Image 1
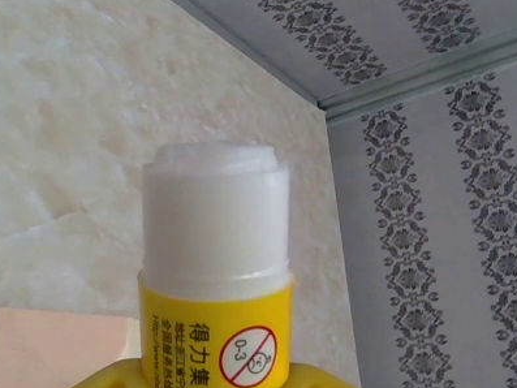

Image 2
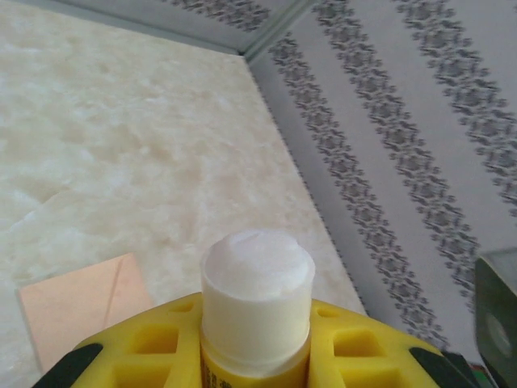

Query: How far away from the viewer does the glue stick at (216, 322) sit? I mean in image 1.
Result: Roughly 2.8 inches
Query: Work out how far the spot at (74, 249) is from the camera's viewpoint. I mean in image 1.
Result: Roughly 13.9 inches
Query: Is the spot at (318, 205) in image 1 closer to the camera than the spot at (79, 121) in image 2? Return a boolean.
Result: False
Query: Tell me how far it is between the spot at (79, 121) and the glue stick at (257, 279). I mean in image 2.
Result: Roughly 15.8 inches
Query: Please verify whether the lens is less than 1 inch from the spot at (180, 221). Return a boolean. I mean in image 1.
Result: False
